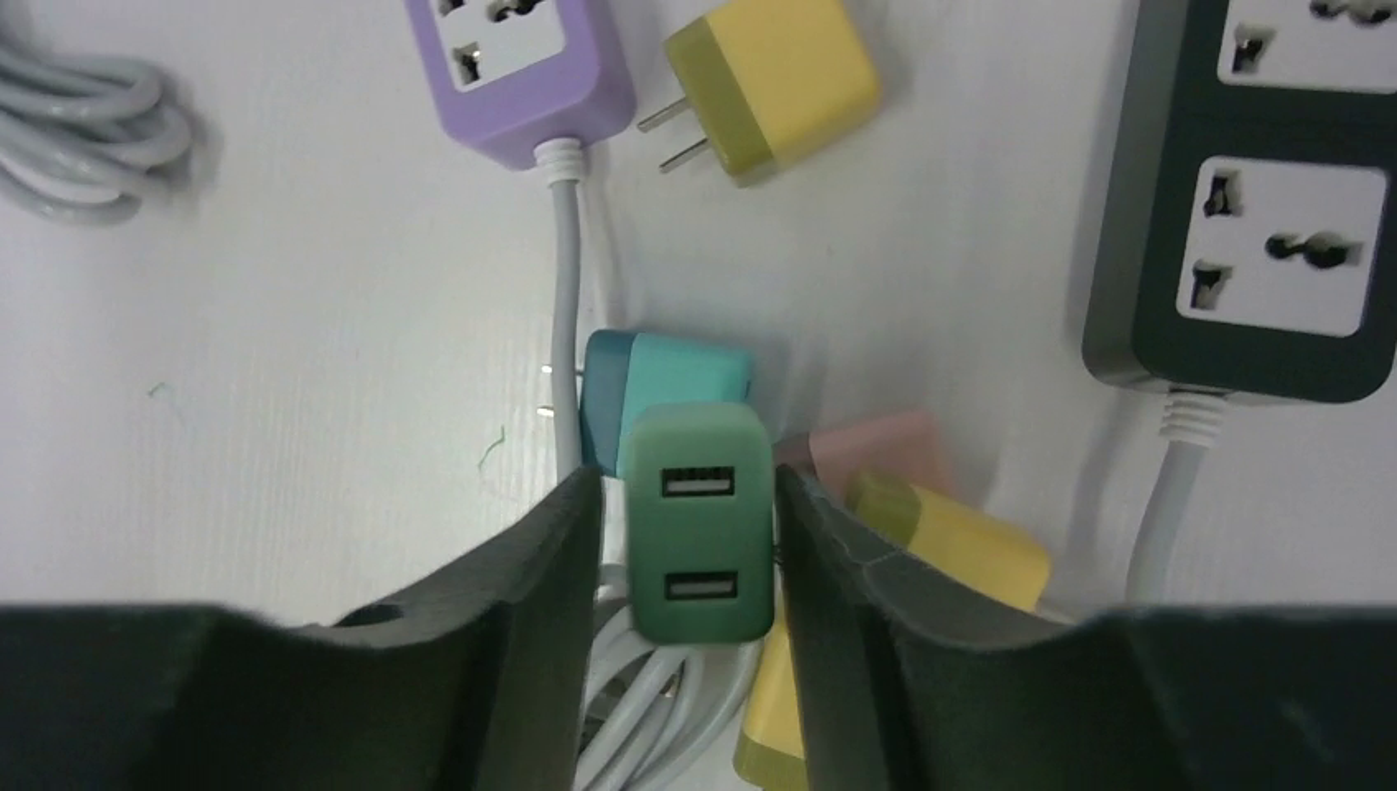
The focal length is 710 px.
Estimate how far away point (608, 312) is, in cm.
22.1
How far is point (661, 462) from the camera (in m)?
0.124
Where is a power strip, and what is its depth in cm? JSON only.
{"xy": [1244, 287], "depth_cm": 14.6}
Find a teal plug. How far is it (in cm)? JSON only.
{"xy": [696, 477], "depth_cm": 12.5}
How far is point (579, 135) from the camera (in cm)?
21.0
